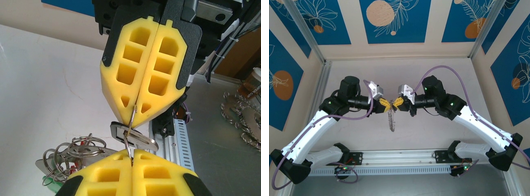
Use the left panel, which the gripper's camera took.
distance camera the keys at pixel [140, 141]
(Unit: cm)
Around 9.3 centimeters.
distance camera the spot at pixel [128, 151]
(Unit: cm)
Around 8.6 centimeters.
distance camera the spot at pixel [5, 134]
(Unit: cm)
Around 38.7 centimeters.
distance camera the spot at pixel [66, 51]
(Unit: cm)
Around 66.9 centimeters.
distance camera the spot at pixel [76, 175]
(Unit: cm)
Around 6.6 centimeters.
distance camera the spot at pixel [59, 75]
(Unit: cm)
Around 56.4 centimeters.
